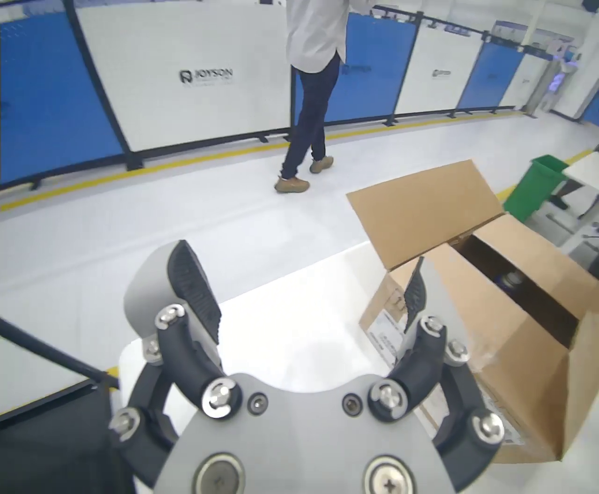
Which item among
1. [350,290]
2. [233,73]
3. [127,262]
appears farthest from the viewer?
[233,73]

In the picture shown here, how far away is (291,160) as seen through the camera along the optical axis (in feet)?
5.070

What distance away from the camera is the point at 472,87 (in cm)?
302.5

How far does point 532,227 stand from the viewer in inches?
63.99

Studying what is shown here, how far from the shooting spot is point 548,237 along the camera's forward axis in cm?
155.8

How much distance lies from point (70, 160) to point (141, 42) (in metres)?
1.007

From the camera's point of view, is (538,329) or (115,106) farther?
(115,106)

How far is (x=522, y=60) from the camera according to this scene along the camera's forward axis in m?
3.036

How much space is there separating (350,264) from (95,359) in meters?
1.126

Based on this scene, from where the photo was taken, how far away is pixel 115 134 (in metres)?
1.606

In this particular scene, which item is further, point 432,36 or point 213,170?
point 432,36

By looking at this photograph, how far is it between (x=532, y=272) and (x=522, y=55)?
5.025m

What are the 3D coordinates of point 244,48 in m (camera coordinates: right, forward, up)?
(-0.475, 1.650, 1.537)

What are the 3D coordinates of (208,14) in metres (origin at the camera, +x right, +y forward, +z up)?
(-0.675, 1.408, 1.595)

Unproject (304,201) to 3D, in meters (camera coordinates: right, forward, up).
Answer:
(-0.005, 1.670, 0.342)

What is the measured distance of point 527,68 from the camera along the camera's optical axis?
3.213 m

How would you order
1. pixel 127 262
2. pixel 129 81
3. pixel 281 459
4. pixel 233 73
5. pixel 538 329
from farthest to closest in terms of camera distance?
pixel 233 73 → pixel 129 81 → pixel 127 262 → pixel 538 329 → pixel 281 459

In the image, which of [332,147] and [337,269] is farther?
[332,147]

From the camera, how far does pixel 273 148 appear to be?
7.165ft

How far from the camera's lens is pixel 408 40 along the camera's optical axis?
2.159 metres

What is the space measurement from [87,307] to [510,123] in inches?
227.88

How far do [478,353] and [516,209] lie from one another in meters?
2.020

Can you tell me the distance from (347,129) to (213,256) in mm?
2220
